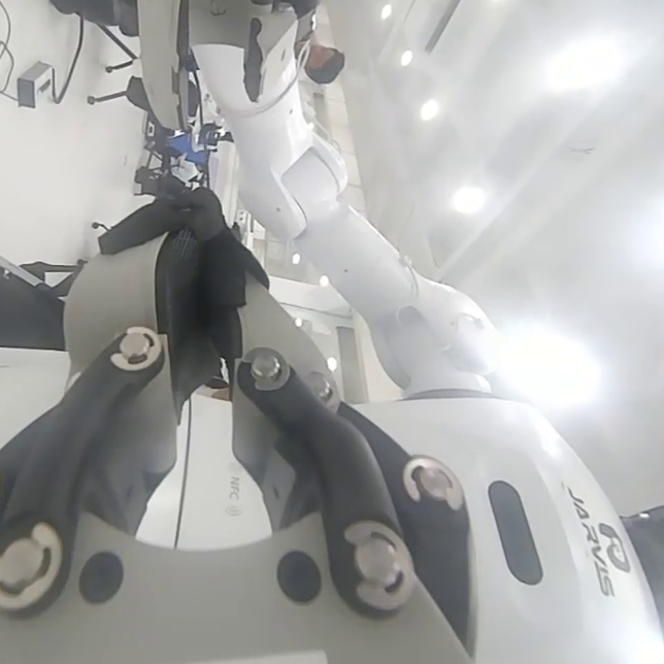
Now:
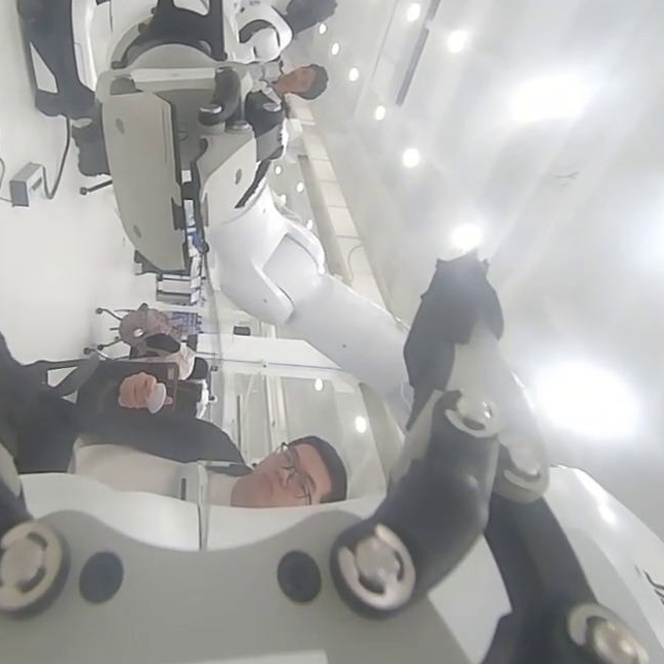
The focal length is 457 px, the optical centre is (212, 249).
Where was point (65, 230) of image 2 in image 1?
[69, 139]
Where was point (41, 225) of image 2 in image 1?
[46, 130]
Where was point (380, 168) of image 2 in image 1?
[396, 117]
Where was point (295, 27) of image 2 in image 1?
out of view
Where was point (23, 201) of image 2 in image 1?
[29, 102]
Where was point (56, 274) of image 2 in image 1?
[56, 183]
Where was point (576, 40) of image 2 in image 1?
[626, 5]
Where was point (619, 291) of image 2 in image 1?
[603, 270]
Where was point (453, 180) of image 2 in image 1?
[466, 140]
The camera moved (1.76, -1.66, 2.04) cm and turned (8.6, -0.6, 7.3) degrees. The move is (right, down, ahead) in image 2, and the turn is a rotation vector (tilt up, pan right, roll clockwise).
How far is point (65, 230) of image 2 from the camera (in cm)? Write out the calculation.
Match in image 1: (69, 139)
Lens distortion: small
Without the rotation = (69, 139) rotated by (-8.6, 0.6, -7.3) degrees = (69, 228)
Disparity in x = 69 - 65 = 4 px, too small to triangulate
Depth by eye ≈ 291.0 cm
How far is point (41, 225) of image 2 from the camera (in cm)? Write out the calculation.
Match in image 1: (46, 130)
Lens distortion: small
Without the rotation = (46, 130) rotated by (-8.6, 0.6, -7.3) degrees = (46, 222)
Disparity in x = 46 - 41 = 5 px, too small to triangulate
Depth by eye ≈ 251.5 cm
